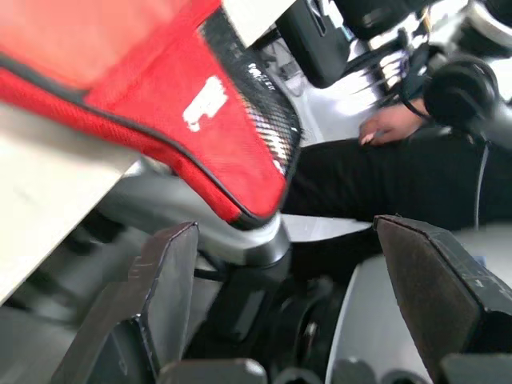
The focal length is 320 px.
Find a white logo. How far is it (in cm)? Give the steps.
Location: (210, 98)
Edge pixels: (195, 97), (216, 112)
Span in pixels = √((216 - 195)² + (112 - 97)²) = 26 px
Real span ≈ 1.5 cm
Distance = focal length · real span / span in pixels = 320 · 1.5 / 26 = 18.5 cm
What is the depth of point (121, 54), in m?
0.15
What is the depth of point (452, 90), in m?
0.27
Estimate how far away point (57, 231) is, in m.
0.13
